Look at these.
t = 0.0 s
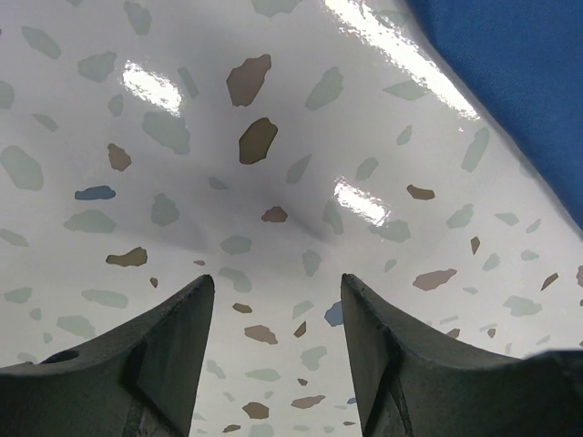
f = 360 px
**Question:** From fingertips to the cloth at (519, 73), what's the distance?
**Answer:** 12.1 centimeters.

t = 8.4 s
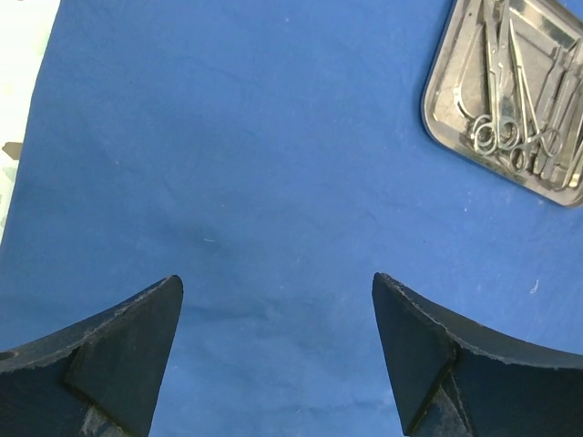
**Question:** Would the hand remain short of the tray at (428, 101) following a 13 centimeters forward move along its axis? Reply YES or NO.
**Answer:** YES.

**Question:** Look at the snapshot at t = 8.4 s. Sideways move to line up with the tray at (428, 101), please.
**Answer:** Right: 11.9 centimeters.

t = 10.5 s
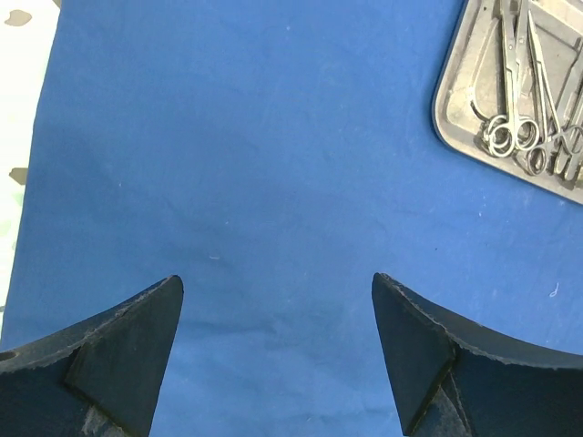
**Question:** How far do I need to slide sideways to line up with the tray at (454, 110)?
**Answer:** Right: 14.0 centimeters.

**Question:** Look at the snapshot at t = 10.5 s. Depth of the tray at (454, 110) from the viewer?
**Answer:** 29.1 centimeters.

